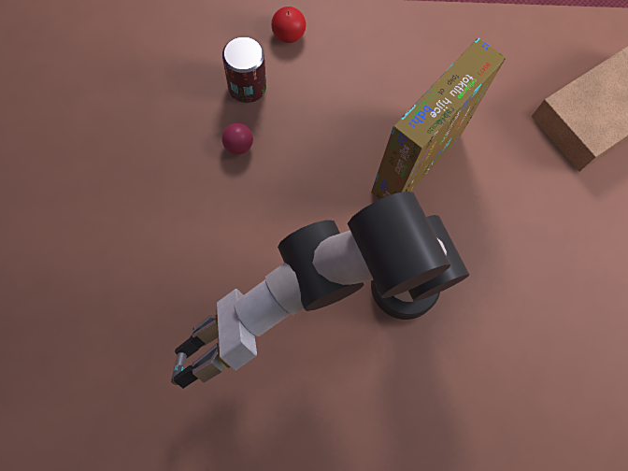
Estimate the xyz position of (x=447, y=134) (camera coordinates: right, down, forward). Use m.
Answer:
(0.213, -0.162, 0.960)

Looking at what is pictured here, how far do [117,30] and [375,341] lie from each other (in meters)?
0.787

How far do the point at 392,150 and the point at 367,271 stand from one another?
271mm

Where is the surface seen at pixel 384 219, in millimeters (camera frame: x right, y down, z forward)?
(79, -18, 671)

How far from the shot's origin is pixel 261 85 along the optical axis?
1108 millimetres

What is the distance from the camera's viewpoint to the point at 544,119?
112.8 cm

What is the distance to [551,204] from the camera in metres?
1.102

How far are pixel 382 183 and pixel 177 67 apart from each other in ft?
1.547

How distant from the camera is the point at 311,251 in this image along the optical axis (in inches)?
30.88

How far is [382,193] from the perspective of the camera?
3.489 ft

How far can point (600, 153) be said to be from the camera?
41.98 inches

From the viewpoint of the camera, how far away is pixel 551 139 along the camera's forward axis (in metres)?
1.142

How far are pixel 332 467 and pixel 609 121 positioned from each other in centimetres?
77.7

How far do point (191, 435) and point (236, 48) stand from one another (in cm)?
66.0

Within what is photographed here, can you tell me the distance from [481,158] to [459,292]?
264mm

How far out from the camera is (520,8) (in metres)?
1.235

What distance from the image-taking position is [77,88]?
114.1cm

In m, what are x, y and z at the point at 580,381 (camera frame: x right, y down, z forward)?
(0.446, 0.245, 1.004)
